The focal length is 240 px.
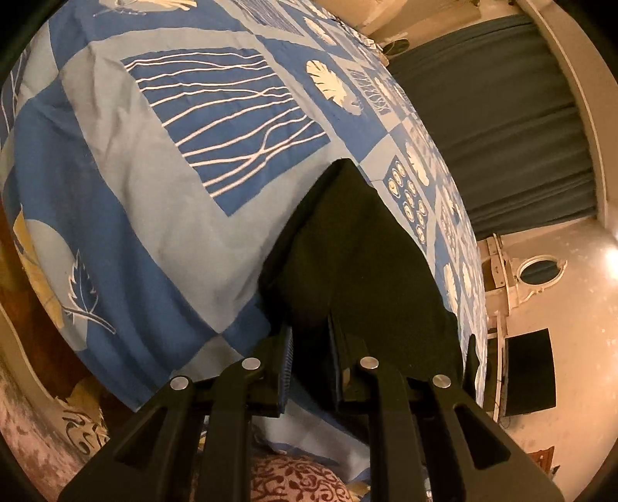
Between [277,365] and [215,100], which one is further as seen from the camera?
[215,100]

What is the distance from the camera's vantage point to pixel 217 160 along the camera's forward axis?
12.3 centimetres

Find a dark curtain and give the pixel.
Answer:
(494,127)

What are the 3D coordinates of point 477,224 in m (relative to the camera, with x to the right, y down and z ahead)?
(2.305, -0.484, 2.643)

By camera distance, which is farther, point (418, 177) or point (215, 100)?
point (418, 177)

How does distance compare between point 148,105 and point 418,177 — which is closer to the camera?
point 148,105

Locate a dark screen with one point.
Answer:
(528, 370)

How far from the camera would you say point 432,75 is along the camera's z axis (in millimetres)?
1813

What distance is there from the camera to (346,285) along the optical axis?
0.169 meters

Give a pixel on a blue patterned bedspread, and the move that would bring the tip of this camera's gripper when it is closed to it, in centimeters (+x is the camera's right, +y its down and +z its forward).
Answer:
(154, 161), offset (-7.7, -8.4, -3.7)

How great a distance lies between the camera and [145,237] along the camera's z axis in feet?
0.288

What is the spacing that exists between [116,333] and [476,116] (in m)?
3.177

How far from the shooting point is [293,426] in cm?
12.6

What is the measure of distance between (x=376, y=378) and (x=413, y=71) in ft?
10.091

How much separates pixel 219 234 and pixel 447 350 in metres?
0.332

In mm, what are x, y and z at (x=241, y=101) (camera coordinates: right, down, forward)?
(-52, -122, 148)

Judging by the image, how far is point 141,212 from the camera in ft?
0.286

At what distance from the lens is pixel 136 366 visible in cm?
7.6

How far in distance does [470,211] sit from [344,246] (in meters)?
3.286

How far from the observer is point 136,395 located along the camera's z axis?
71mm
